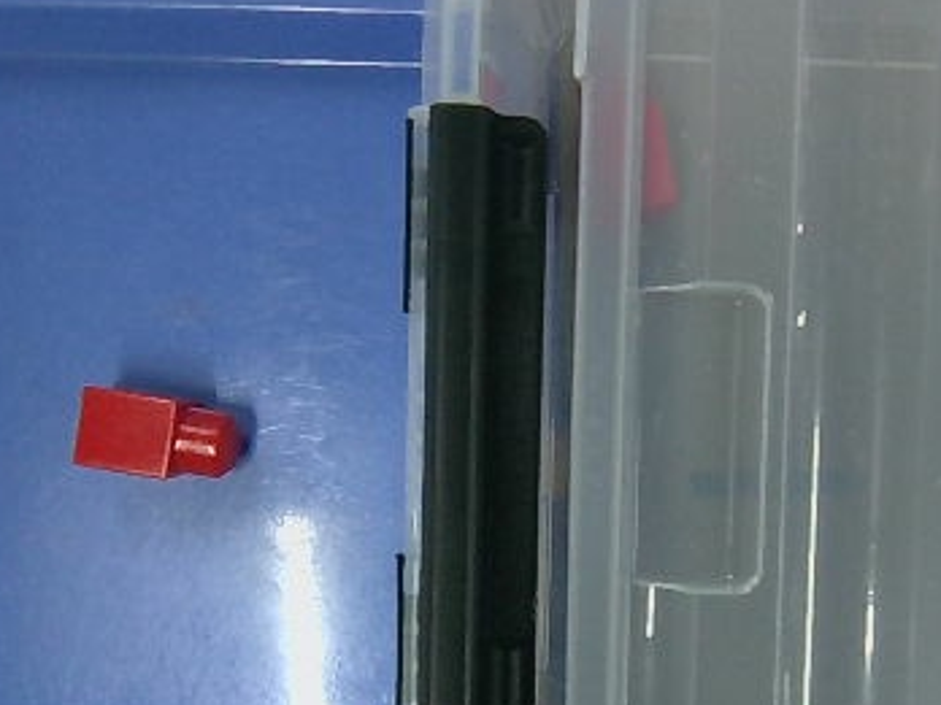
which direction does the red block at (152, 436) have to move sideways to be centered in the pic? right
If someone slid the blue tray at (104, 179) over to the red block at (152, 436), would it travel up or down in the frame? down
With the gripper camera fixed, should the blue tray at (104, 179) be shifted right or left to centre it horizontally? right
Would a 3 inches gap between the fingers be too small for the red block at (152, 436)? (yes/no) No.
